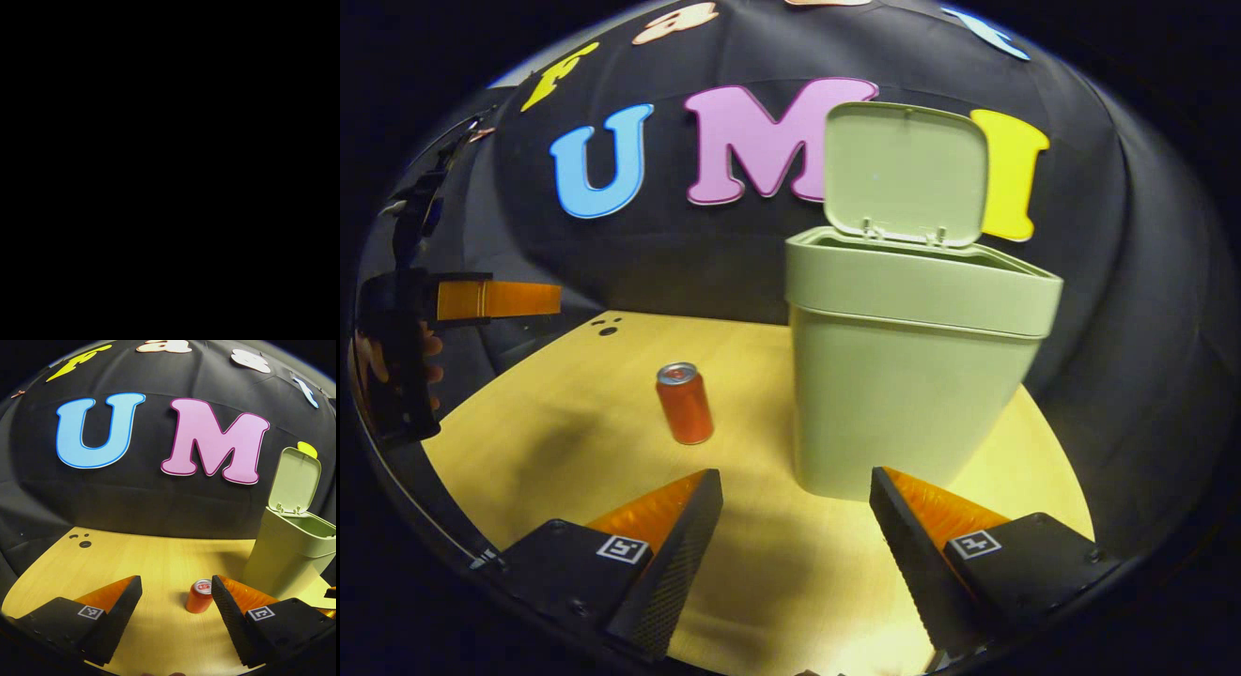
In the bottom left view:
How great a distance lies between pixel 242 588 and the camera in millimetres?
104

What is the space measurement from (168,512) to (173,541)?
165 millimetres

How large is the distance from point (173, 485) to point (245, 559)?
443mm

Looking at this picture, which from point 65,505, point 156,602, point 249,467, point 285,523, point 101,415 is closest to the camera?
point 285,523

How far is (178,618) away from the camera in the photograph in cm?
26.3

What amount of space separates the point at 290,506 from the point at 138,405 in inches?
23.35

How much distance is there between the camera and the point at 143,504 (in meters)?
0.541

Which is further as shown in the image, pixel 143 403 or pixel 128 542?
pixel 128 542

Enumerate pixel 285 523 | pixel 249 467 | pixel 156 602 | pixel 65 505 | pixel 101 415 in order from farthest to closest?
pixel 65 505 > pixel 249 467 > pixel 101 415 > pixel 156 602 > pixel 285 523

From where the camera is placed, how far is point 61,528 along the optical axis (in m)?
0.587

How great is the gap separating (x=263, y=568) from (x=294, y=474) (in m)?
0.292

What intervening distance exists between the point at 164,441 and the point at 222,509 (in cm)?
35.8

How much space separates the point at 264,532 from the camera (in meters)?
0.312

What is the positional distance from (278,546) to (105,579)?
46.7 cm

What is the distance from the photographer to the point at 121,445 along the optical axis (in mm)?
429

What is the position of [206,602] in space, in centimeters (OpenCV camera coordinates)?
(7.7, 22.5, 24.9)

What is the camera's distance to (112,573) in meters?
0.401

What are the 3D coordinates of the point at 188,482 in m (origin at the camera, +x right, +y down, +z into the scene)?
(0.071, -0.100, 0.502)

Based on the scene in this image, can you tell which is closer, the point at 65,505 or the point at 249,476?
the point at 249,476

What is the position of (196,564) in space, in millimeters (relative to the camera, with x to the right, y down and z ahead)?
(97, 228, 488)

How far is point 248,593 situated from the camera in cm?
9.4

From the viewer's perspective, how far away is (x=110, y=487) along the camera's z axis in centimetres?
50.2

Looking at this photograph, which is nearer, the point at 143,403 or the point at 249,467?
the point at 143,403
